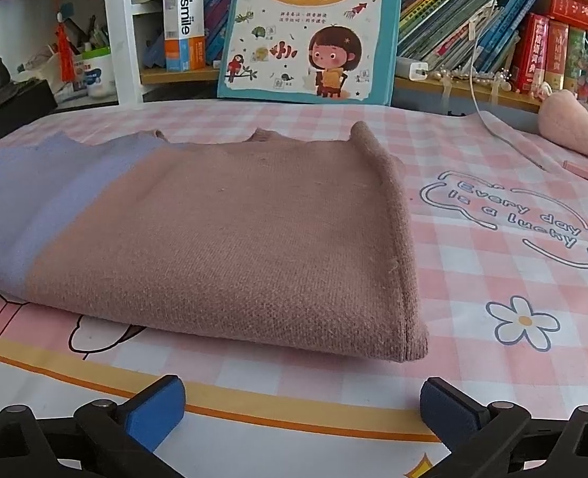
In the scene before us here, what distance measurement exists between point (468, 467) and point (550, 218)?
0.946 feet

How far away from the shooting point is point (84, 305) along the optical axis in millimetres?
177

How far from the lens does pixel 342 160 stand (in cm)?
25.2

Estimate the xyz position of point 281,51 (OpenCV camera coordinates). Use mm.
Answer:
(-18, -268, 523)

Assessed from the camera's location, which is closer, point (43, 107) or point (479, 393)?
point (479, 393)

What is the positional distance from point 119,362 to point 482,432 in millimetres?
156

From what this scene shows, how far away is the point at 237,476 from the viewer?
12.3cm

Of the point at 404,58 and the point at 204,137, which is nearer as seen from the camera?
the point at 204,137

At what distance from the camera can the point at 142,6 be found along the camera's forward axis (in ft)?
1.818

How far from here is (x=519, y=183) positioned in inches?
13.00

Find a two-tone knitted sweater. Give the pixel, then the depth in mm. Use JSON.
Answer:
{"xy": [218, 237], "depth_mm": 197}

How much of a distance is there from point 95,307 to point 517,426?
0.181 meters

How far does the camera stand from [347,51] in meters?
0.500

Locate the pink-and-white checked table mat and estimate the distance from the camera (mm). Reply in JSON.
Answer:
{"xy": [527, 275], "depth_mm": 217}

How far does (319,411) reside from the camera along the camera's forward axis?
146 mm

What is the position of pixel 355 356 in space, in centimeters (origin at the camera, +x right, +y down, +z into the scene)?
(2.5, 4.7, 15.3)

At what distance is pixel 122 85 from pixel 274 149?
464 mm

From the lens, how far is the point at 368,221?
188 millimetres

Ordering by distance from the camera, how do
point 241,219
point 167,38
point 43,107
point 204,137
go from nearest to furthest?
point 241,219, point 204,137, point 167,38, point 43,107
